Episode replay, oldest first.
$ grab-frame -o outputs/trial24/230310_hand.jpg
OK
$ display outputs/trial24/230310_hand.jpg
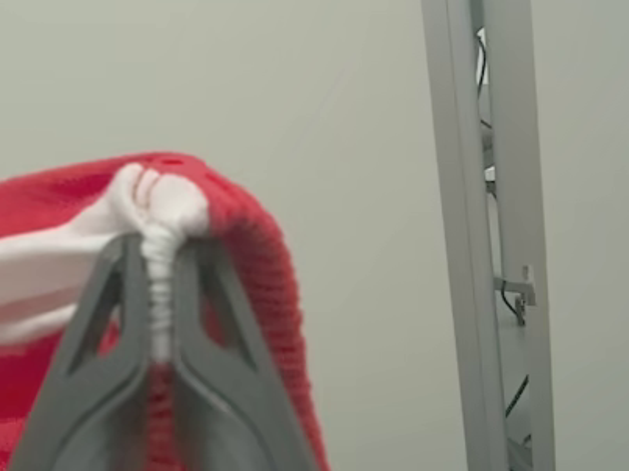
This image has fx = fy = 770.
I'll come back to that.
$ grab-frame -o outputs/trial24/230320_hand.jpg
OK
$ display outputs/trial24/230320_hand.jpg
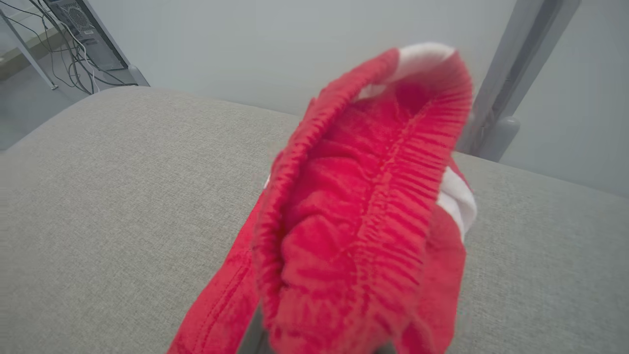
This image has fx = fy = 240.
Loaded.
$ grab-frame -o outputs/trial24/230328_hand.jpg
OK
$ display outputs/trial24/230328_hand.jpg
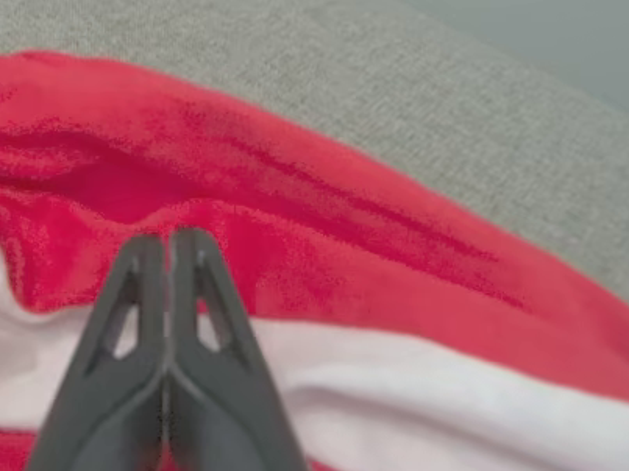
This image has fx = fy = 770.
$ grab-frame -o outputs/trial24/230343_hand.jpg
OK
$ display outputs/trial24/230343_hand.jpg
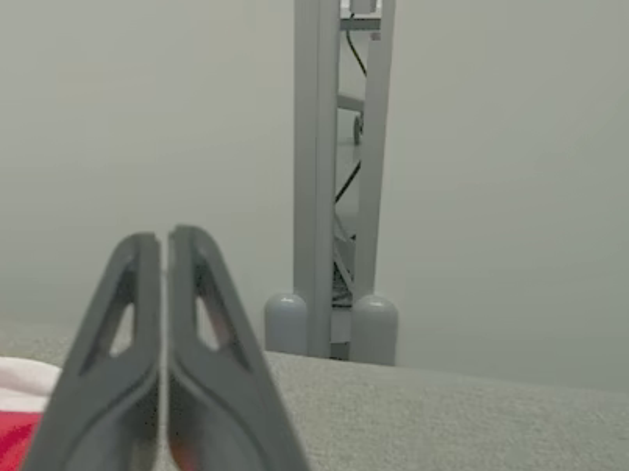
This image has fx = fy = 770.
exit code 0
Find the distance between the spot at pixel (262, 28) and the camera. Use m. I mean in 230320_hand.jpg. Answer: It's 0.466 m away.
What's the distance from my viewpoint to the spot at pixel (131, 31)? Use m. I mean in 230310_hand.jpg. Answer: Somewhere near 0.642 m.
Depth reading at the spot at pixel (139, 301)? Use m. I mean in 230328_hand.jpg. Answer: 0.088 m.
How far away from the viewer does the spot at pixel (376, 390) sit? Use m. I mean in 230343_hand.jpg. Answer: Depth: 0.388 m.
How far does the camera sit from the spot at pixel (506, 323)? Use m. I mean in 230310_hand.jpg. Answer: About 0.676 m from the camera.
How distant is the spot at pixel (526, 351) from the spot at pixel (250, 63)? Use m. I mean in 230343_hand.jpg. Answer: Best guess: 0.329 m.
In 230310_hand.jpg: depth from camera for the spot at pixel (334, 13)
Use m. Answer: Somewhere near 0.613 m.
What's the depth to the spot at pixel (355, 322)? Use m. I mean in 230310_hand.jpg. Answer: It's roughly 0.690 m from the lens.
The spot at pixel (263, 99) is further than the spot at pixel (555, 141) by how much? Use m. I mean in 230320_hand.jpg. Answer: 0.210 m more distance.
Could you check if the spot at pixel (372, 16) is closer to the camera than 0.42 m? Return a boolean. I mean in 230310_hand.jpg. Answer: false
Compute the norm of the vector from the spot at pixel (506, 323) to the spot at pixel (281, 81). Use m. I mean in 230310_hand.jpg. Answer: I get 0.264 m.
